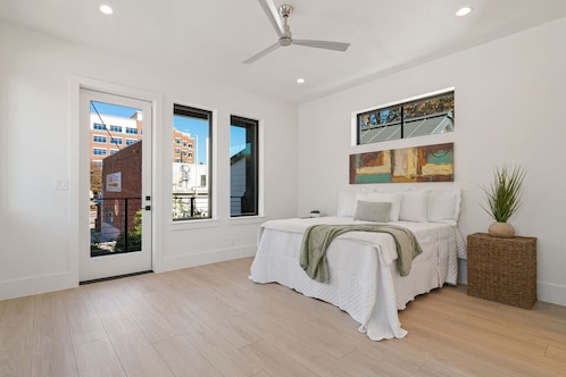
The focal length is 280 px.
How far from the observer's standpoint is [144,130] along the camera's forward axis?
3663mm

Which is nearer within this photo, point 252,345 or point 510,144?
point 252,345

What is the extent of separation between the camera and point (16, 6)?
2459mm

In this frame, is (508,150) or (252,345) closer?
(252,345)

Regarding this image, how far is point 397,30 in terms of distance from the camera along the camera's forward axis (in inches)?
122

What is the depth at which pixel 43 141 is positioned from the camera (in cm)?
287

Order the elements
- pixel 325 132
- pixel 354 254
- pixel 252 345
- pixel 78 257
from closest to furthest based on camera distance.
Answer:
1. pixel 252 345
2. pixel 354 254
3. pixel 78 257
4. pixel 325 132

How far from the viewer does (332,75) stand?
14.0 feet

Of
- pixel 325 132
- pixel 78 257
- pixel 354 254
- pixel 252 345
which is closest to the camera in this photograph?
pixel 252 345

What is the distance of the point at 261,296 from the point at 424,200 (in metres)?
2.36

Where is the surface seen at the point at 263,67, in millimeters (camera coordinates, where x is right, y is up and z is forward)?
(-294, 1678, 3915)

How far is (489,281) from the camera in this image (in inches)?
118

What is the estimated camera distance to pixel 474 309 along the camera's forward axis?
278cm

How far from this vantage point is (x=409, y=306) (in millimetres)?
2820

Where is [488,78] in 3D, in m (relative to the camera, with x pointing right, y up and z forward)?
(2.33, 1.25, 3.45)

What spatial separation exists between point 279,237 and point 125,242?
203cm

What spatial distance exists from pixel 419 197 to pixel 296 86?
2.53 metres

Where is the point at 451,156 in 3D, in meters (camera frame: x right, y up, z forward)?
(2.08, 0.40, 3.70)

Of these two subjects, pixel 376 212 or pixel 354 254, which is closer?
pixel 354 254

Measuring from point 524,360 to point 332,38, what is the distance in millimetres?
3218

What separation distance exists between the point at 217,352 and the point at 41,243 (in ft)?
7.90

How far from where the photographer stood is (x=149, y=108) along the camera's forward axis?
3.70 metres

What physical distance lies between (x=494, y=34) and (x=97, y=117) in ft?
15.3
